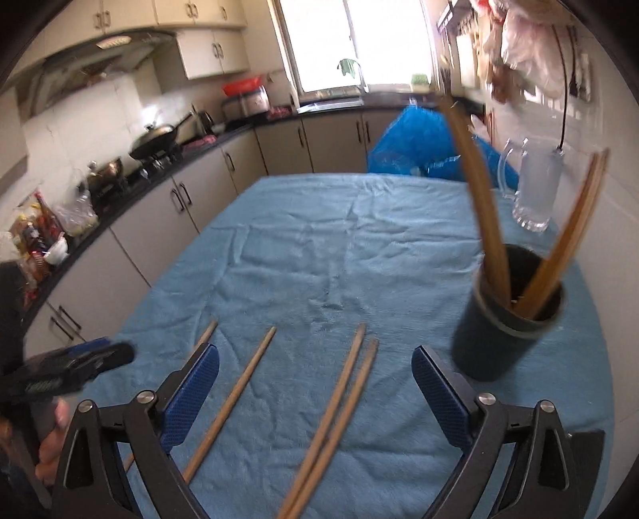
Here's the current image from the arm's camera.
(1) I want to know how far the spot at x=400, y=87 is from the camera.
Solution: 137.0 cm
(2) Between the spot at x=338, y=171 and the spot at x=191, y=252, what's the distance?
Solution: 128.9 cm
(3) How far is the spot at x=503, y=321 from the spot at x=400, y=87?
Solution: 200.4 cm
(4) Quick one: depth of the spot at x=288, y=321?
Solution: 26.9 cm
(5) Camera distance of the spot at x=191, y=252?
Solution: 41.2 cm
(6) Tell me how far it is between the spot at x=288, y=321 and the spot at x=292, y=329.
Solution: 1.3 cm
